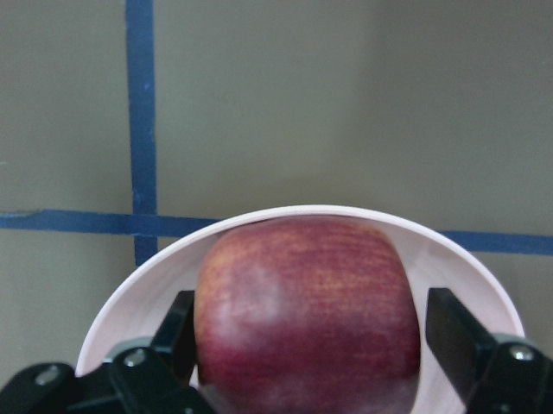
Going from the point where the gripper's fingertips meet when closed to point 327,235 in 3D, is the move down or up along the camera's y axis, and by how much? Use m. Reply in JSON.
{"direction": "up", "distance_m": 0.029}

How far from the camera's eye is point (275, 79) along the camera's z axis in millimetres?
154

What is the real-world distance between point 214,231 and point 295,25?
81mm

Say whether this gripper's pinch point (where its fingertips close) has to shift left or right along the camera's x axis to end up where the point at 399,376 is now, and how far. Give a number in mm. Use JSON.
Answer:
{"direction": "right", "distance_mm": 20}

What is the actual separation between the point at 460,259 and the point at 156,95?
13.3 centimetres

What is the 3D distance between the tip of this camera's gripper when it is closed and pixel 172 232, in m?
0.067

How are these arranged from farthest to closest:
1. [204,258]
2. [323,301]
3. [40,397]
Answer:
[204,258] > [323,301] > [40,397]

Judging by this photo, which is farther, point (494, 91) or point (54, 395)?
point (494, 91)

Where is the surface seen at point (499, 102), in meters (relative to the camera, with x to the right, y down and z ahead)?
(0.087, -0.041, 0.162)

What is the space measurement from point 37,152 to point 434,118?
0.519 ft

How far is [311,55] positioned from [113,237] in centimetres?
11.1

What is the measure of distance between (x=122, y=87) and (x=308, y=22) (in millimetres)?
73

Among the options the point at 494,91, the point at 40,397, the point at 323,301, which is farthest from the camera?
the point at 494,91

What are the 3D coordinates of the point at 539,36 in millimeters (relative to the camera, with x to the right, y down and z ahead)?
(98, -65, 154)

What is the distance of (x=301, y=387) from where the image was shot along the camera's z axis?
108 mm

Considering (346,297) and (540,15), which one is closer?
(346,297)

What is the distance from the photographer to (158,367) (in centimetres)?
9.8

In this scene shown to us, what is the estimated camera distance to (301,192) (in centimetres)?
17.0

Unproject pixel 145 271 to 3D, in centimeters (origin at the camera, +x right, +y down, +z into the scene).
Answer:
(-5.1, 2.4, 14.9)

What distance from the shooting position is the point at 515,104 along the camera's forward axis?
0.162 meters

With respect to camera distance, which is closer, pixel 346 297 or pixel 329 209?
pixel 346 297

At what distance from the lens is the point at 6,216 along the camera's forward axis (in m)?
0.168

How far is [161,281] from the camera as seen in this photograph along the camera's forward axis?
0.161m

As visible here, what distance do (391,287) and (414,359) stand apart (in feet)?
0.067

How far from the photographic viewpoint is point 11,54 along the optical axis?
0.146m

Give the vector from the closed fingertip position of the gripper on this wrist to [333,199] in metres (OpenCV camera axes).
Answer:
(0.010, -0.041, 0.013)

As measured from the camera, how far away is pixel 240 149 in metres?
0.163
